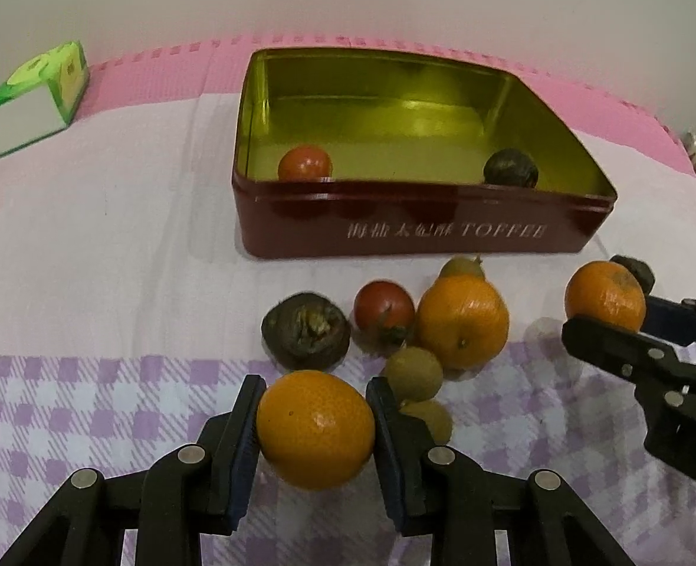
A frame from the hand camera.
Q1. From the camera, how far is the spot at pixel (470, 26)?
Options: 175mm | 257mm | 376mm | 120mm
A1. 376mm

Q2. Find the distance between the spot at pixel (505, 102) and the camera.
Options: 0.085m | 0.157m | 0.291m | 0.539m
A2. 0.291m

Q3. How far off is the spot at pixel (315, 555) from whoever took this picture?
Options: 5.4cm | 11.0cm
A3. 11.0cm

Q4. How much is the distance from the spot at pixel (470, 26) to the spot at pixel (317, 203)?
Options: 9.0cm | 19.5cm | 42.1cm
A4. 42.1cm

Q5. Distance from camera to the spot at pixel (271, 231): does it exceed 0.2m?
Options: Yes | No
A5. No

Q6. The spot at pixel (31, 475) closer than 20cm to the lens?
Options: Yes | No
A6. Yes

